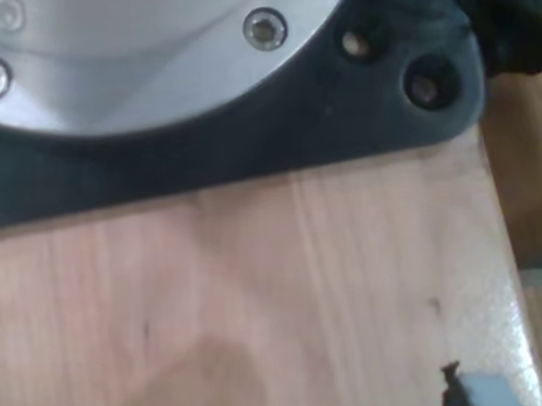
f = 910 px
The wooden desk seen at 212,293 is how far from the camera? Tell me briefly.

That's 184 millimeters.

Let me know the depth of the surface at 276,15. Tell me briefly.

Roughly 176 millimeters from the viewpoint.

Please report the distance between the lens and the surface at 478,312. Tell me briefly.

Roughly 192 millimeters from the viewpoint.

